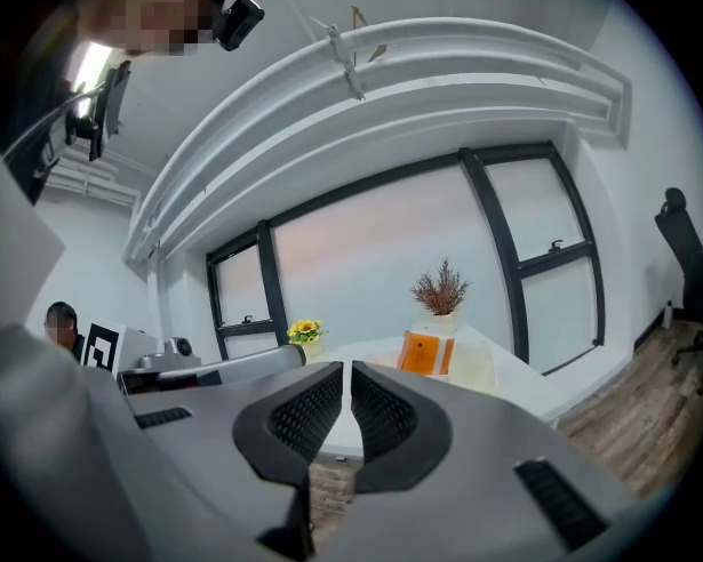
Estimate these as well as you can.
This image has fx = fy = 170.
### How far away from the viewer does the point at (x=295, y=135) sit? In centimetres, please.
85.3 centimetres.

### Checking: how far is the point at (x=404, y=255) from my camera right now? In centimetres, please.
110.7 centimetres.

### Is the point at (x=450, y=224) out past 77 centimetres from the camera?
Yes.

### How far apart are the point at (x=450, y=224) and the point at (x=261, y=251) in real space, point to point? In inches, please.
58.0 inches.

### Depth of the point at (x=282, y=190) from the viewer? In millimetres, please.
1074 millimetres.

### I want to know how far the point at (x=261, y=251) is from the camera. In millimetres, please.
1360 millimetres.

